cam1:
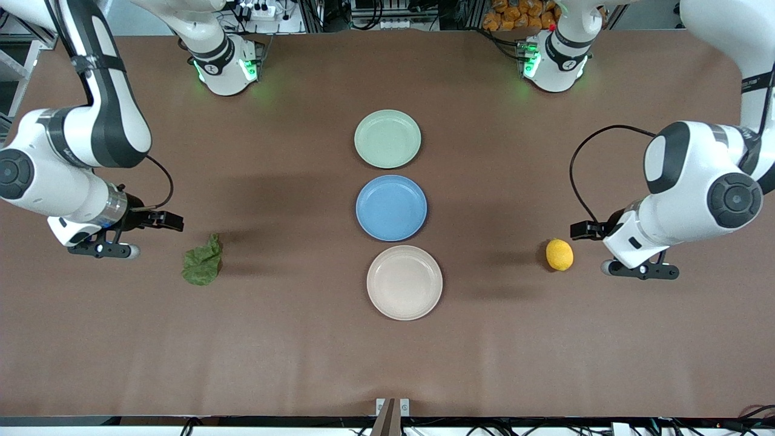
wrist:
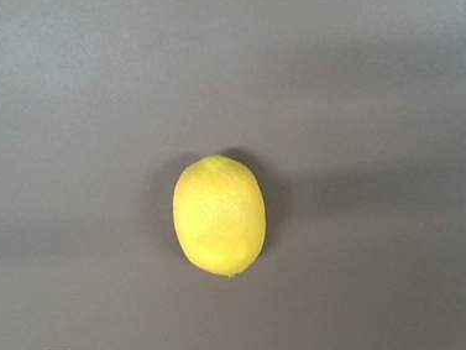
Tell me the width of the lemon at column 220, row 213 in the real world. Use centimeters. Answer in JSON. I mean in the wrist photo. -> {"answer_cm": 6.3}
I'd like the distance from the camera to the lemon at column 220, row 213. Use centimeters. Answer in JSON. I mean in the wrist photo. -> {"answer_cm": 30.5}
